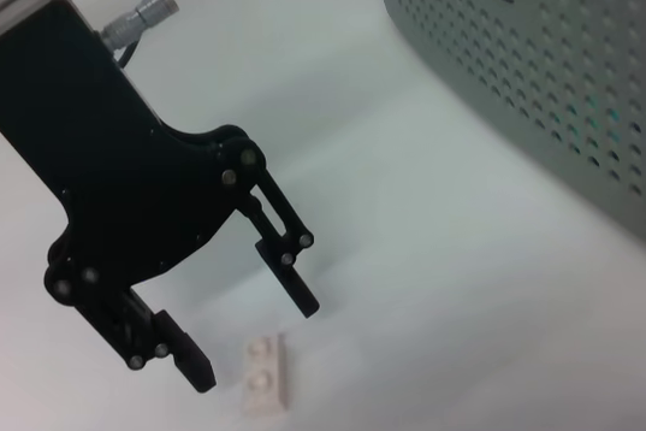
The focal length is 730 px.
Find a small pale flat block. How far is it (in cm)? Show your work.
Position in the image: (267, 375)
Endpoints: (263, 336), (267, 415)
Span in the image = √((267 − 263)² + (415 − 336)²) = 79 px
Actual span ≈ 3.2 cm
Depth = focal length × actual span / span in the image = 730 × 3.2 / 79 = 29.6 cm
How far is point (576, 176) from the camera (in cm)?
30.6
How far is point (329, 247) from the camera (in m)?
0.347
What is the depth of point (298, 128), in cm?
41.9
